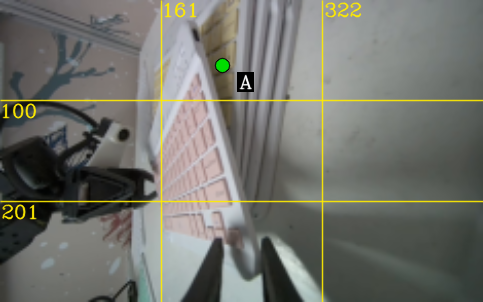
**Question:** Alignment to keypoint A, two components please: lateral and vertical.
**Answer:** 0.5 in left; 3.3 in up

